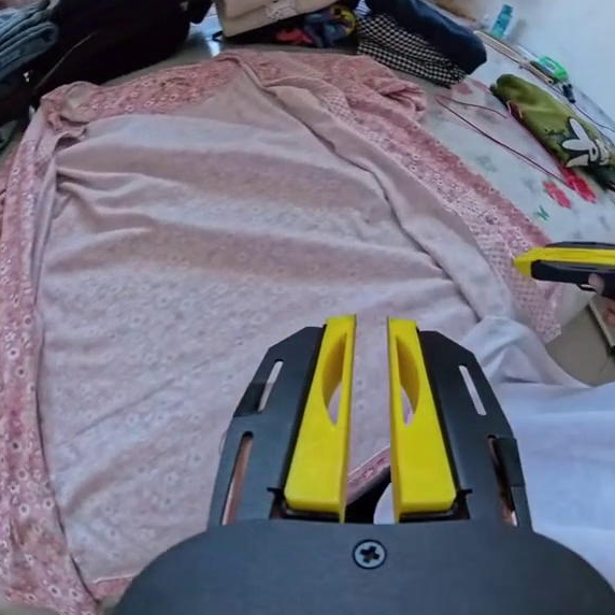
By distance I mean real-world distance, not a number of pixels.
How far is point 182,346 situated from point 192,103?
321 millimetres

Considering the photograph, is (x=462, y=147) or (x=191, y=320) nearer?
(x=191, y=320)

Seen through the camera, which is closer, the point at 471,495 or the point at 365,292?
the point at 471,495

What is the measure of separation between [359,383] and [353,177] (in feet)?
0.755

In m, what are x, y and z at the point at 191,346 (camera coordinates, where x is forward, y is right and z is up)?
(0.259, -0.102, -0.033)

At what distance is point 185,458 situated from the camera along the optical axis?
21.5cm

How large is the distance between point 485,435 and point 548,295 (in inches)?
13.20

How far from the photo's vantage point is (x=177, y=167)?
319mm

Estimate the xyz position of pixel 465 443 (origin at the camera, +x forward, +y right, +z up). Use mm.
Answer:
(65, 39, -35)

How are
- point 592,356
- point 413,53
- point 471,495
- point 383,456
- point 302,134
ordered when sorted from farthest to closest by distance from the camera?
1. point 592,356
2. point 413,53
3. point 302,134
4. point 383,456
5. point 471,495

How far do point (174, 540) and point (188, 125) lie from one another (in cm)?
42.6

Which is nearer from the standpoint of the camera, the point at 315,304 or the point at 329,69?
the point at 315,304

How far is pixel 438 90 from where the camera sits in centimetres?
53.2

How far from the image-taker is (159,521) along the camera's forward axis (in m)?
0.188

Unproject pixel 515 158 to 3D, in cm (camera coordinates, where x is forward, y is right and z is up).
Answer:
(45.5, 38.6, 30.1)

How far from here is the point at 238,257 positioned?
0.297m

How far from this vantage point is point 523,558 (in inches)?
1.35

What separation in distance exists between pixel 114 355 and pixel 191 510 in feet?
0.475

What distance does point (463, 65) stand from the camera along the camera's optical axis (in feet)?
1.663

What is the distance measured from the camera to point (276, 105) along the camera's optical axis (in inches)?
14.75

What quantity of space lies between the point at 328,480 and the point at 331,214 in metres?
0.295

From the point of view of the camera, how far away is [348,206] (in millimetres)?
326

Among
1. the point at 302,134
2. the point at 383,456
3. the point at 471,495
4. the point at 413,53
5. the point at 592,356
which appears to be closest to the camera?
the point at 471,495
